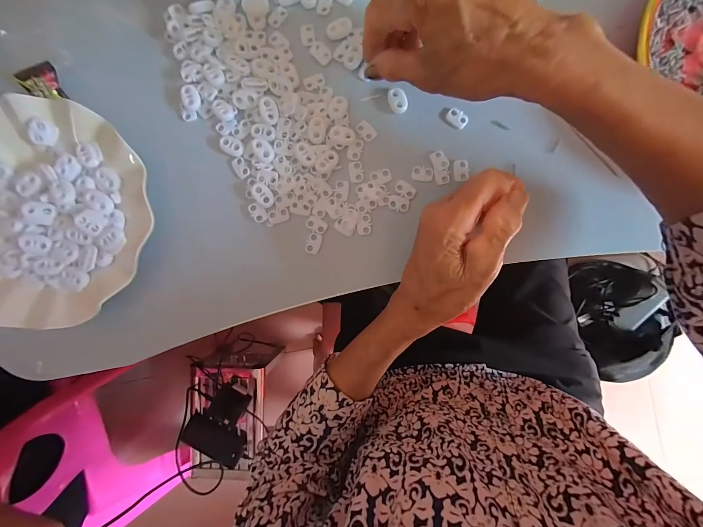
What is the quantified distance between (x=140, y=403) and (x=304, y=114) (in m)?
1.673

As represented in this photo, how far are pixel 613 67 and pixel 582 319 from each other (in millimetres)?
595

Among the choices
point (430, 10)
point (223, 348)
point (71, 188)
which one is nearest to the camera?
point (430, 10)

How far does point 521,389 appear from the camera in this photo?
1.145 ft

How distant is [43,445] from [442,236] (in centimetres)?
72.8

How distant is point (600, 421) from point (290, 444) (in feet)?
0.888

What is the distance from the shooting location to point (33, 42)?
256mm

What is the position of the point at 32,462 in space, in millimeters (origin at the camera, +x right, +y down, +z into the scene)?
(-516, 323, 487)

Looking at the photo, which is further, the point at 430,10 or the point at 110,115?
the point at 110,115

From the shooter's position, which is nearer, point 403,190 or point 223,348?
point 403,190

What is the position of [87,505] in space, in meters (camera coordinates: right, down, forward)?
(-0.527, 0.484, 0.601)

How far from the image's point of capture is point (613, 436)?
235 millimetres

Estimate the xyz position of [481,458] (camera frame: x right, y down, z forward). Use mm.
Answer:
(103, 154, 237)

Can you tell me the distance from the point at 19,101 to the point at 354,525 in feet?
1.311

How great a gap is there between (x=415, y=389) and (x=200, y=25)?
0.416 metres

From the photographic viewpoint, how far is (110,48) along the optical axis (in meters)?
0.275

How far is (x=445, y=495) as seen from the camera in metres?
0.201

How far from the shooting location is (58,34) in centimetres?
26.5

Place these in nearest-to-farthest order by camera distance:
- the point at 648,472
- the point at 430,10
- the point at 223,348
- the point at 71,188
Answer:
the point at 430,10
the point at 648,472
the point at 71,188
the point at 223,348

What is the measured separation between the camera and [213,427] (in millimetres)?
799

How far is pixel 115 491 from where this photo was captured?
0.659 metres

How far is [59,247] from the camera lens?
24.5 centimetres
